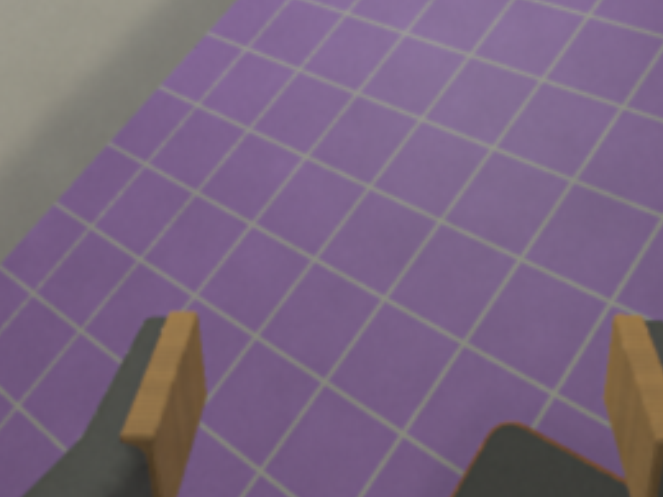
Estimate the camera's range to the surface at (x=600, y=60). 43.3 cm
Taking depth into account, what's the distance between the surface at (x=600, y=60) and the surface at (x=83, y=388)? 29.1 cm
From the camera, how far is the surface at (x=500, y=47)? 46.2 cm
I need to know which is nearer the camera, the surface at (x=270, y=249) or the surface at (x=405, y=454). The surface at (x=405, y=454)
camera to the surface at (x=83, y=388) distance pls 45.6 cm
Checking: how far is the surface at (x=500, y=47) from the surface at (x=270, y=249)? 15.4 cm
